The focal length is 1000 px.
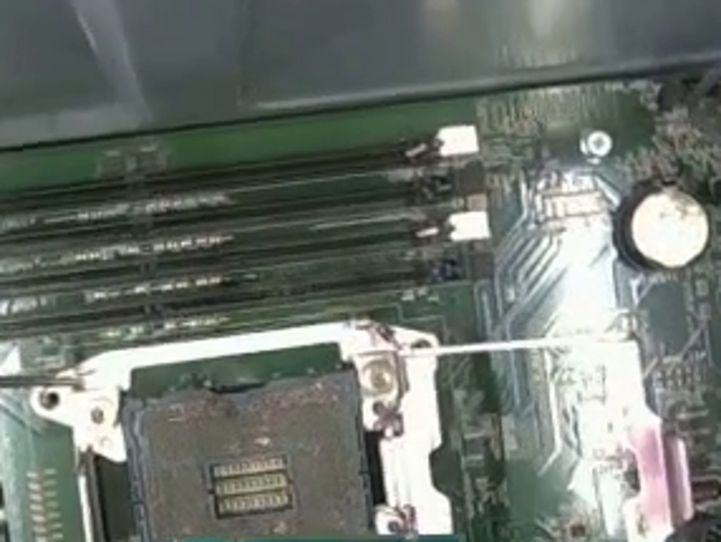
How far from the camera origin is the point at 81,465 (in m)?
0.24

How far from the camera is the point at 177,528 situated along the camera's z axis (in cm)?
24.5

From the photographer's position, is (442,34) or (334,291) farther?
(334,291)

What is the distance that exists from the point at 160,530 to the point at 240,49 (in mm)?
123

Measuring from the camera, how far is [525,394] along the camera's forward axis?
26.1cm

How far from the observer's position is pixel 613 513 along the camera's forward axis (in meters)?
0.26

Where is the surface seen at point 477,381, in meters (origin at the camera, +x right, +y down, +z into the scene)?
(0.029, 0.028, 0.259)

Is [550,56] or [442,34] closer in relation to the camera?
[442,34]

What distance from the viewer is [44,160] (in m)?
0.25

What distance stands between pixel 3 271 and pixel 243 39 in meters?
0.10

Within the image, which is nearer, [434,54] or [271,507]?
[434,54]

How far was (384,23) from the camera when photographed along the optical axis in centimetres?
18.8

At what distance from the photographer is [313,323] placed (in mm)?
253

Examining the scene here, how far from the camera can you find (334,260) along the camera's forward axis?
0.25 m

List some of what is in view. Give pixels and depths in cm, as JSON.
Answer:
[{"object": "open motherboard socket", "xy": [253, 475], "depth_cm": 24.8}]

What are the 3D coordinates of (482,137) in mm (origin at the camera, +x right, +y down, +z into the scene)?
(31, -34, 262)

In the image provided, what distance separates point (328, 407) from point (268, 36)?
103 millimetres

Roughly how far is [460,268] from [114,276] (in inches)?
3.38
